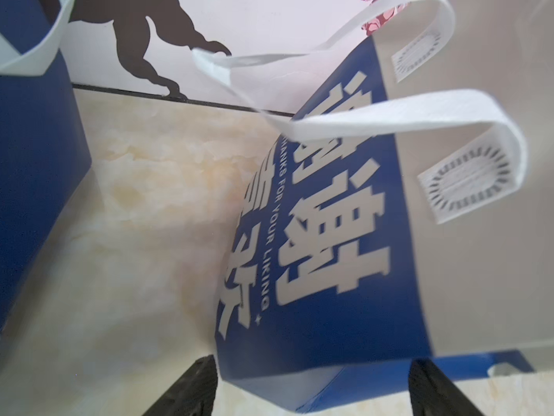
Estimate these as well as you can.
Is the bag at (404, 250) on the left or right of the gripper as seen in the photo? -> right
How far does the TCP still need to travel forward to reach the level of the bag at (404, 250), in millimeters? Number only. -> 16
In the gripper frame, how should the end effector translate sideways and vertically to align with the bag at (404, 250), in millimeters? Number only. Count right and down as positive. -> (33, -39)
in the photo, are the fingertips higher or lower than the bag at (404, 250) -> lower
